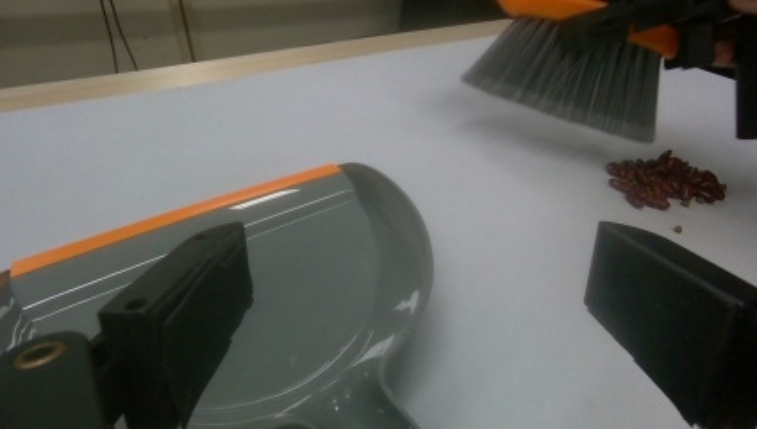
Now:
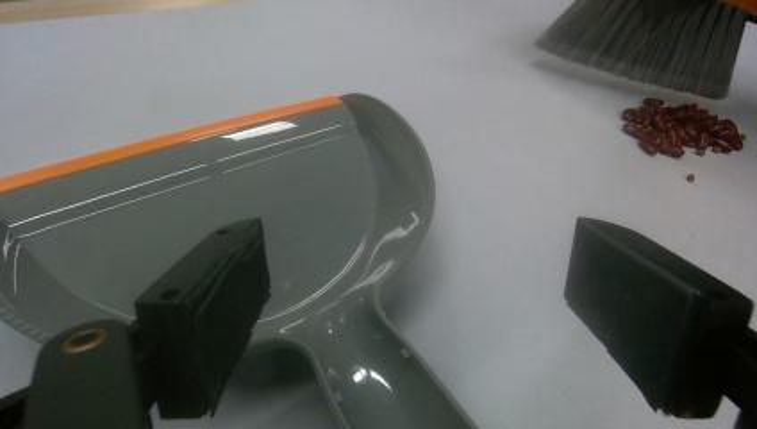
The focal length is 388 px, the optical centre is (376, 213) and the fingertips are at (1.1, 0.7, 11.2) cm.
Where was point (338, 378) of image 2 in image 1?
out of view
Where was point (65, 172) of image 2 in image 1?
[78, 252]
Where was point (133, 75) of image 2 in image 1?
[144, 152]
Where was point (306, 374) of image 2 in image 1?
out of view
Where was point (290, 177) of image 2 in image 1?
[294, 247]
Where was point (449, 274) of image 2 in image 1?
[450, 343]
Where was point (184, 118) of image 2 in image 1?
[194, 191]
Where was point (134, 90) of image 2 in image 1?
[146, 165]
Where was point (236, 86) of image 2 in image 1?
[242, 157]
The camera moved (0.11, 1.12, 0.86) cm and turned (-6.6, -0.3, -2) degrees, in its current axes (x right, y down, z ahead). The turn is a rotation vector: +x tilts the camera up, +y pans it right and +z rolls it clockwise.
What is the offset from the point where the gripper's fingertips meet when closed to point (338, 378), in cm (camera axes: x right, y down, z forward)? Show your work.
Same point in image 1: out of view, so can't triangulate
Depth by eye ≈ 13.0 cm
Right of the camera = (x - centre x) · depth / focal length = (338 - 376) · 13.0 / 388 = -1.3 cm
Down from the camera = (y - centre y) · depth / focal length = (378 - 213) · 13.0 / 388 = 5.5 cm
From the fingertips = (right, down, depth) - fingertips = (-1.3, 5.5, 13.0) - (1.1, 0.7, 11.2) = (-2.4, 4.8, 1.8) cm
Between the fingers? no
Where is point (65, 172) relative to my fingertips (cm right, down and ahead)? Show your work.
Same point in image 1: (78, 252)
Lens distortion: small
Corrected for the turn = (78, 252) rotated by (6.6, 0.3, 2) degrees = (82, 197)
Parallax in y = 197 - 172 = 25 px
Pixels from centre = 197 - 213 = -16 px
Depth = (focal length · move down - pixels from centre · move ahead) / parallax = (388 · 1.12 - (-16) · 0.86) / 25 = (434.56 - (-13.76)) / 25 = 448.32 / 25 = 17.9 cm
Right of the camera ≈ -14.5 cm
Down from the camera ≈ -1.9 cm
From the fingertips = (right, down, depth) - fingertips = (-14.5, -1.9, 17.9) - (1.1, 0.7, 11.2) = (-15.6, -2.6, 6.7) cm
Between the fingers? no
